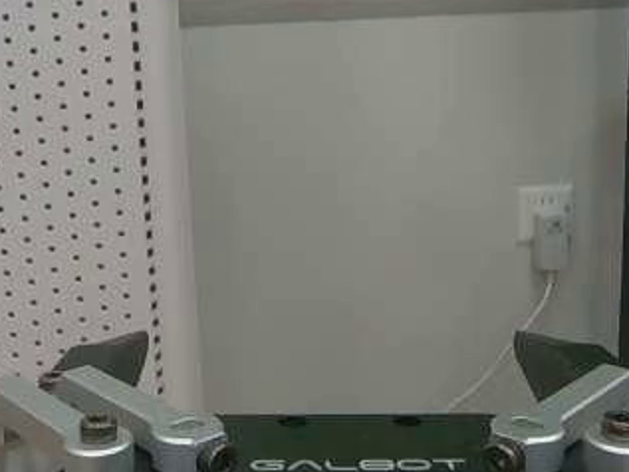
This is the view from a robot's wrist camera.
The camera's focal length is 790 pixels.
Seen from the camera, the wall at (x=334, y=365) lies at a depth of 120.0 cm.
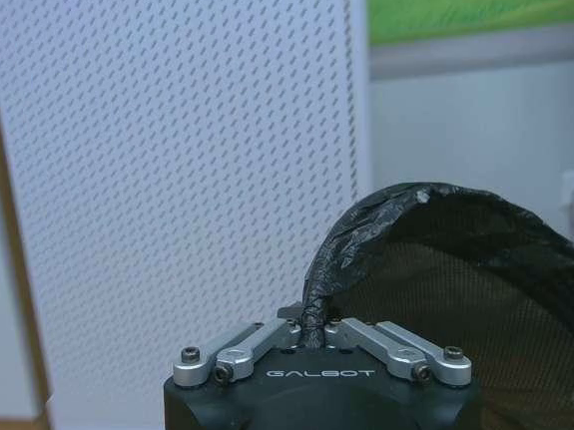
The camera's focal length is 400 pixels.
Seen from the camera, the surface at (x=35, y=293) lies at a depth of 62.8 cm.
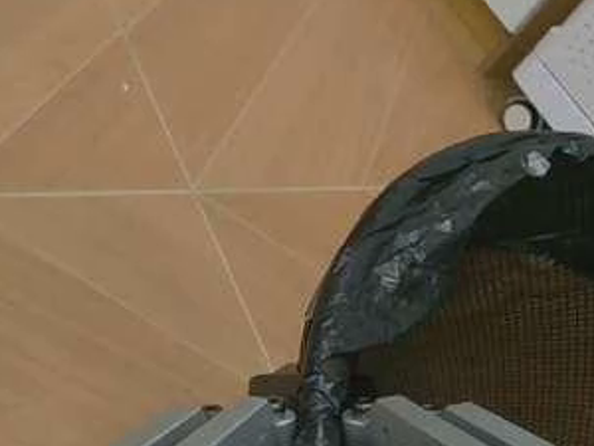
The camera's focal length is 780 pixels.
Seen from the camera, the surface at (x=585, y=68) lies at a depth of 93.1 cm.
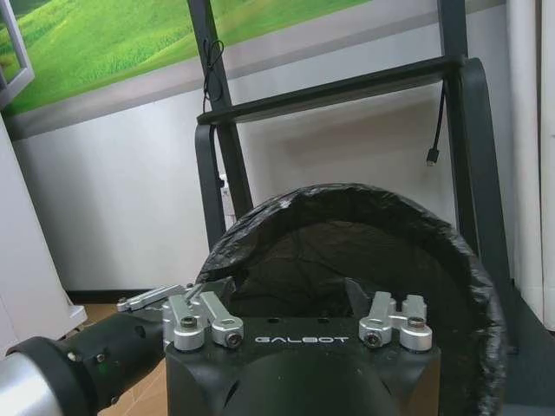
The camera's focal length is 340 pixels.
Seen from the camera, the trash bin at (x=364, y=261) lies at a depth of 33.0 cm.
